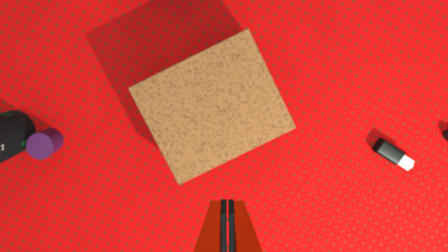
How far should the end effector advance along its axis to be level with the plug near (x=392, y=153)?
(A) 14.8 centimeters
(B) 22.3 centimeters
B
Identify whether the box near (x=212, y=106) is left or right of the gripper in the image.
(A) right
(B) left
B
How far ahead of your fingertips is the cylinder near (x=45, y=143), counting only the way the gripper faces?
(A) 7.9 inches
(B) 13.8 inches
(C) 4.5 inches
A
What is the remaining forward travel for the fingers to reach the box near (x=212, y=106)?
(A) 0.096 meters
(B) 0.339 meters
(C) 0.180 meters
C
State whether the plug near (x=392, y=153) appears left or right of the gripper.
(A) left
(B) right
B
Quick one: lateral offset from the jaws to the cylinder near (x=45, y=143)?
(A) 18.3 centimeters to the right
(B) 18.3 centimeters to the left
B
